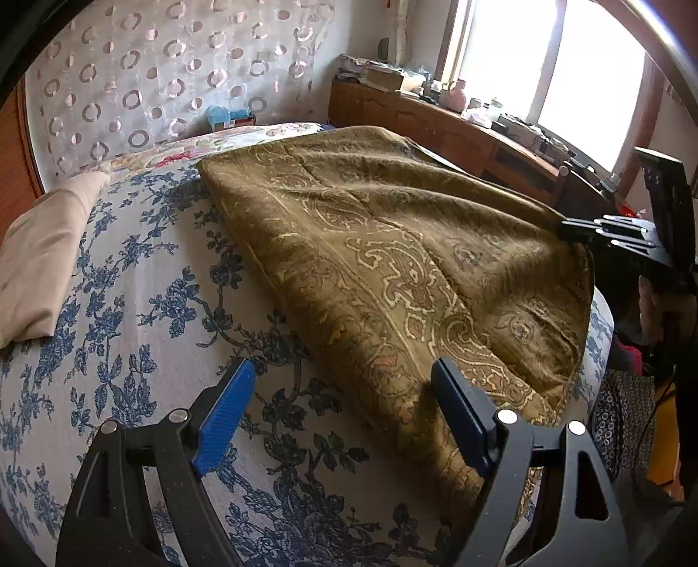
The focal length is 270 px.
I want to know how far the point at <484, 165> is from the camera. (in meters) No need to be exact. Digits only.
1.13
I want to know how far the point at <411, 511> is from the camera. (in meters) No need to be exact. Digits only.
0.09
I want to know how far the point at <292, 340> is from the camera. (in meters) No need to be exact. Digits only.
0.14
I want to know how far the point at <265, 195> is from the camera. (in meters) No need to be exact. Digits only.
0.18
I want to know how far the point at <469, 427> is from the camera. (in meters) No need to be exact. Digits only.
0.07
